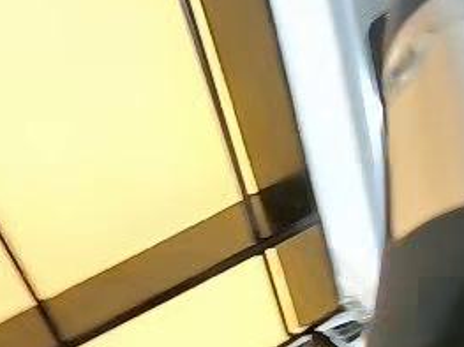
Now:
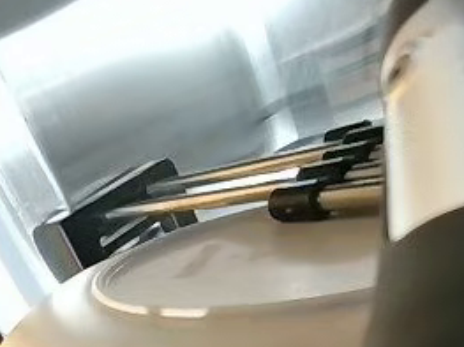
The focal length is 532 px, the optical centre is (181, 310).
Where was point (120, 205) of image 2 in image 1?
hidden
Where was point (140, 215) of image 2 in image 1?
out of view
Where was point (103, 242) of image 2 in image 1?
hidden
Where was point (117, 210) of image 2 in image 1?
hidden
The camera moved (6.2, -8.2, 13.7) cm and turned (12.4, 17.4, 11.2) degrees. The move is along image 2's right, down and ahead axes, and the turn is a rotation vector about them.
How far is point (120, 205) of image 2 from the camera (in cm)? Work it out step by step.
Same point in image 1: hidden, so can't triangulate
Depth ~ 29.7 cm
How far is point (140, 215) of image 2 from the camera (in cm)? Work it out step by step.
Same point in image 1: out of view, so can't triangulate
Depth ~ 27.9 cm
